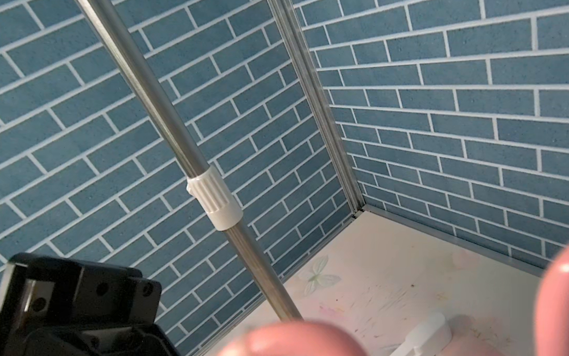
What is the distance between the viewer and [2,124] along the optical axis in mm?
601

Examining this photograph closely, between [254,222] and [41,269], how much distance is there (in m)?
0.663

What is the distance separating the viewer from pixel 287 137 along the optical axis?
0.836 metres

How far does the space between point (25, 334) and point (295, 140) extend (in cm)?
72.0

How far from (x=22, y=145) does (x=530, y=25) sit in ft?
2.392

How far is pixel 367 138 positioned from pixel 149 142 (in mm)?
438

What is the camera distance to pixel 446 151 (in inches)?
23.49

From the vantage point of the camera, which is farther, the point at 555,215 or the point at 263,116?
the point at 263,116

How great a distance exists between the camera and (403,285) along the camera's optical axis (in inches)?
24.96

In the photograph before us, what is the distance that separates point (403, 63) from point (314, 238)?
1.581 ft

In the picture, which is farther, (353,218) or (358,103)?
(353,218)

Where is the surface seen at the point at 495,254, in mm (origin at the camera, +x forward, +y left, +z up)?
(598, -395, -132)

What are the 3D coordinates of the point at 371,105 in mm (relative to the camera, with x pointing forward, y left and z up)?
(706, -179, 133)

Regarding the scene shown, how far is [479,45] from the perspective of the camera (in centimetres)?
45.6

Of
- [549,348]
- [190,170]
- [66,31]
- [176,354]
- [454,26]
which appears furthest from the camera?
[66,31]

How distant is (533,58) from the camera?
40.5 centimetres

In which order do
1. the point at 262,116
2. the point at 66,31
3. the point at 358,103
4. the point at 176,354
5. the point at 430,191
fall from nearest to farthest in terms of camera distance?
1. the point at 176,354
2. the point at 66,31
3. the point at 430,191
4. the point at 358,103
5. the point at 262,116

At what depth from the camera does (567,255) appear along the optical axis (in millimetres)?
58

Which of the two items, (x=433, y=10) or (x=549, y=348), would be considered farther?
(x=433, y=10)

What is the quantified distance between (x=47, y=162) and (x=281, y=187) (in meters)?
0.434

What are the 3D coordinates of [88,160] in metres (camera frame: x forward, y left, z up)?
(0.659, 0.327, 0.022)

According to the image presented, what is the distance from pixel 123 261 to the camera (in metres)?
0.706

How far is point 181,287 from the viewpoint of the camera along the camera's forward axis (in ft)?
2.516
